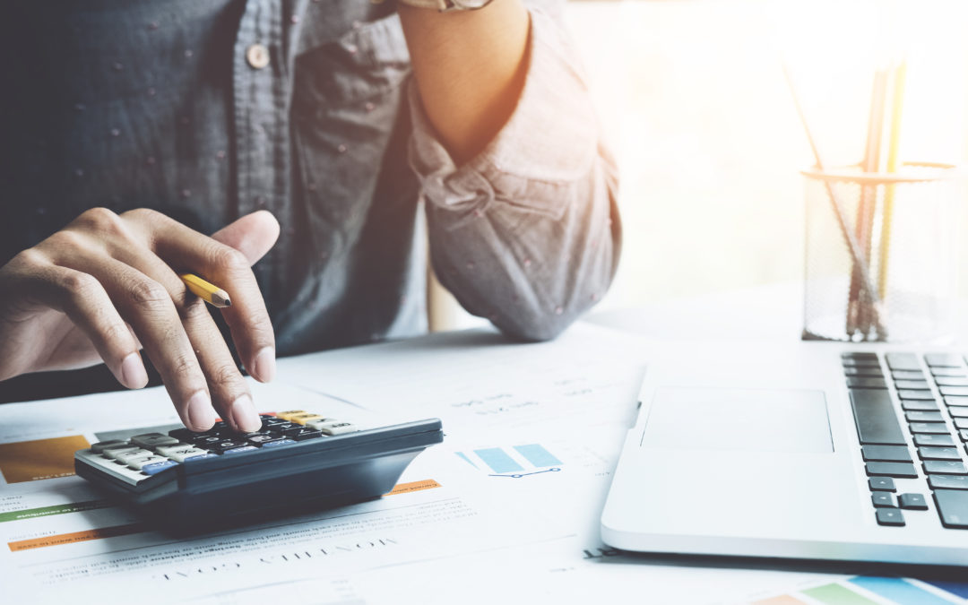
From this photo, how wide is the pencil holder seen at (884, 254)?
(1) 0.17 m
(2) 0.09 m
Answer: (2)
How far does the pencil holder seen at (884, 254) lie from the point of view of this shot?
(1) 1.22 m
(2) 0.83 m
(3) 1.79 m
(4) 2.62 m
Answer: (2)
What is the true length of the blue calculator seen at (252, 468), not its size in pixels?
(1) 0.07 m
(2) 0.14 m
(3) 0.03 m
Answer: (2)
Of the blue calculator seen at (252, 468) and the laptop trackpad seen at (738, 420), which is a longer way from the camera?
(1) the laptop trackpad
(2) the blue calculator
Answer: (1)
